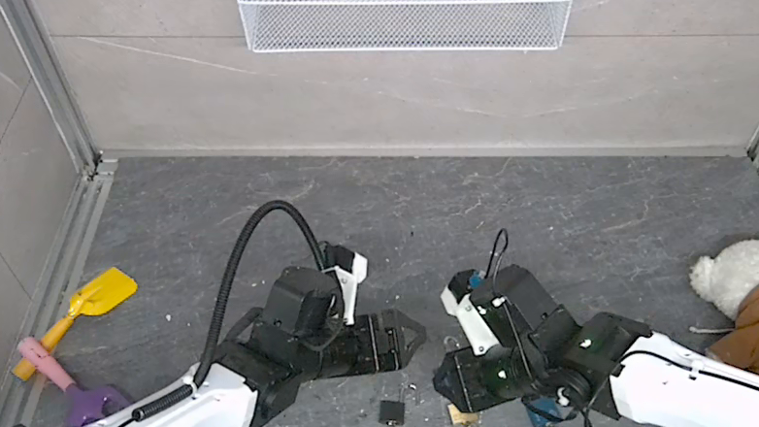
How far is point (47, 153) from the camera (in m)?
1.164
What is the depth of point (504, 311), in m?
0.665
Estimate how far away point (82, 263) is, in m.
1.096
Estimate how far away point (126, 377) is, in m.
0.967
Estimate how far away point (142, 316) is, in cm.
102.8
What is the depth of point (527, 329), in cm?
65.1
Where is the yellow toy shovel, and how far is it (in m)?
(115, 285), 1.056 m
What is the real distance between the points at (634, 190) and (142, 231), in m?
0.812
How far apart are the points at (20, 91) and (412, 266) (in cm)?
65.6
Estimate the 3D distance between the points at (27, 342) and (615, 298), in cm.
83.2
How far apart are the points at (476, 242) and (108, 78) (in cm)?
64.7
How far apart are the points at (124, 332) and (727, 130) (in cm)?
104.8
